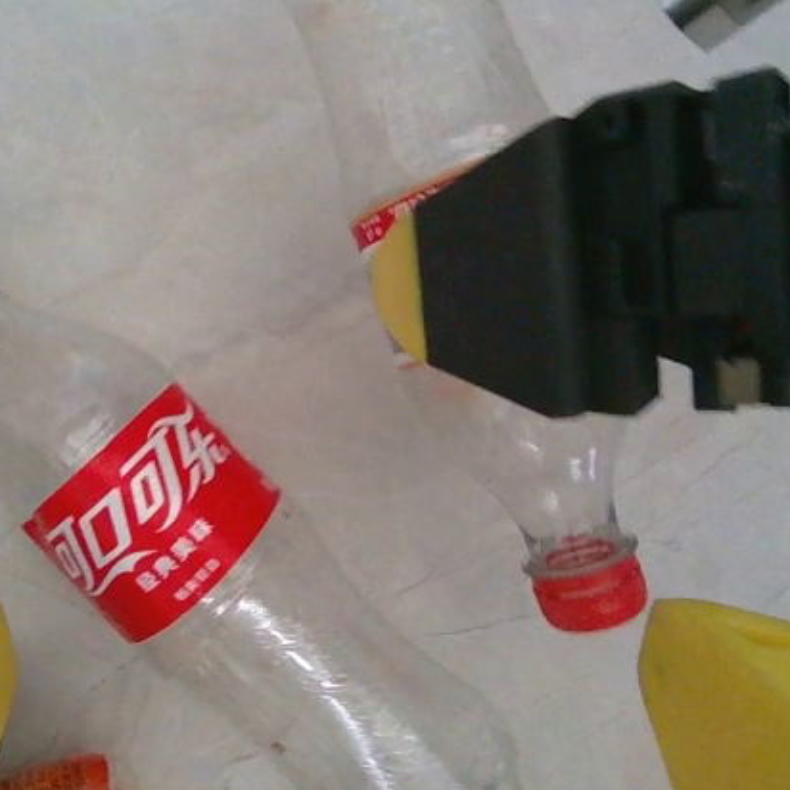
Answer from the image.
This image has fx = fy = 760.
The distance from the camera to the red-label cola bottle located at x=198, y=558 comes out to 191 millimeters.
The left-right offset of the red-label cola bottle located at x=198, y=558 with respect to the end effector is 32 millimeters left.
